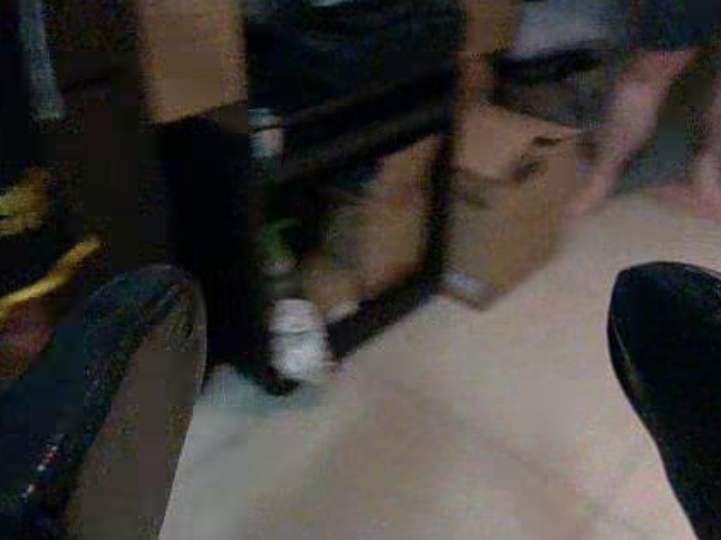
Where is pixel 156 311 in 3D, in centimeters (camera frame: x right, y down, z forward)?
(-2.4, 0.5, 8.3)

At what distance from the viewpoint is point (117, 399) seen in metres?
0.07

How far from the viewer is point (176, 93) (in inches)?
40.81

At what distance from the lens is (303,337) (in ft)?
3.93

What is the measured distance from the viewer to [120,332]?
7.7cm

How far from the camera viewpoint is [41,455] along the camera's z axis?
6.3 centimetres

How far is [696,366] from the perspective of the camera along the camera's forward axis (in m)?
0.08

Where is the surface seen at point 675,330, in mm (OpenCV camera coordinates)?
(38, 7, 85)

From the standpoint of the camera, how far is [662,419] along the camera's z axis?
0.304ft

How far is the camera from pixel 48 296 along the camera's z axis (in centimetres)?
83.8

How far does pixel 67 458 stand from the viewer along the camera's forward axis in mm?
63

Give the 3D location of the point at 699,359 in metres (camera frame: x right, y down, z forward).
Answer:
(0.040, 0.010, 0.082)
